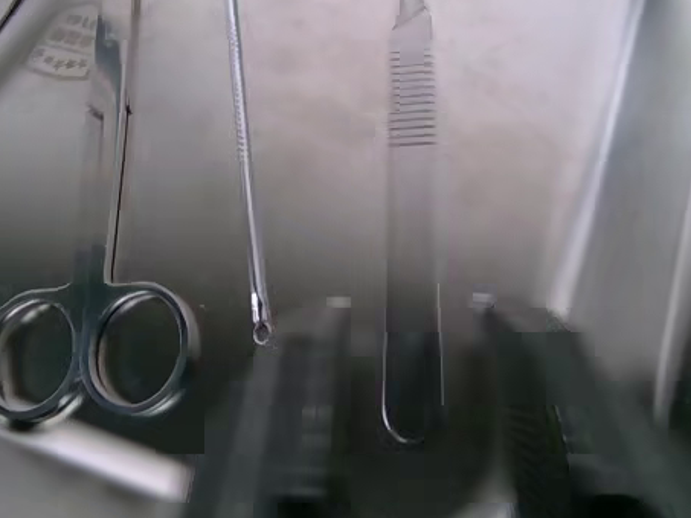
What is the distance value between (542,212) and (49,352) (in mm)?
98

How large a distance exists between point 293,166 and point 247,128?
0.044 ft

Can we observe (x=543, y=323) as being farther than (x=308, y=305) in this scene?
No

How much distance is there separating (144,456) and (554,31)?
0.123 metres

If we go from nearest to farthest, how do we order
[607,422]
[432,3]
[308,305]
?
[607,422]
[308,305]
[432,3]

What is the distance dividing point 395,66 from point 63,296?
83 millimetres

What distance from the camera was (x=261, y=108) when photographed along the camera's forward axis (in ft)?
0.423

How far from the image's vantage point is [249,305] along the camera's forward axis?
115mm

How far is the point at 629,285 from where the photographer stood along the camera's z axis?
0.334 ft

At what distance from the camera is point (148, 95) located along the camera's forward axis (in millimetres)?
135

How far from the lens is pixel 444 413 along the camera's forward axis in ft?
0.330

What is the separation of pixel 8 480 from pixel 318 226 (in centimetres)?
7.3

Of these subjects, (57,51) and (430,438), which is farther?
(57,51)

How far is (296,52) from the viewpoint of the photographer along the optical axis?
13.8cm

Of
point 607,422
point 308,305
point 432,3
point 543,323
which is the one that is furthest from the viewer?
point 432,3

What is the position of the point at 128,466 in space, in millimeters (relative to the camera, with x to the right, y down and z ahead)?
(-38, 37, 104)

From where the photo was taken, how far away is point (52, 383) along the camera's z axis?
11.2 cm

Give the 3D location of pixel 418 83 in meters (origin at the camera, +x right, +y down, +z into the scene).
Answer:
(0.015, -0.037, 0.127)

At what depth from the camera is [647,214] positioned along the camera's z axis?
10.8 cm

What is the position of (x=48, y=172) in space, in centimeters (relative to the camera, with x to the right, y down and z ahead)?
(-6.5, -1.9, 13.1)

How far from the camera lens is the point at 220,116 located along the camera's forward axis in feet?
0.426

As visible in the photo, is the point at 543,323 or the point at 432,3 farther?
the point at 432,3
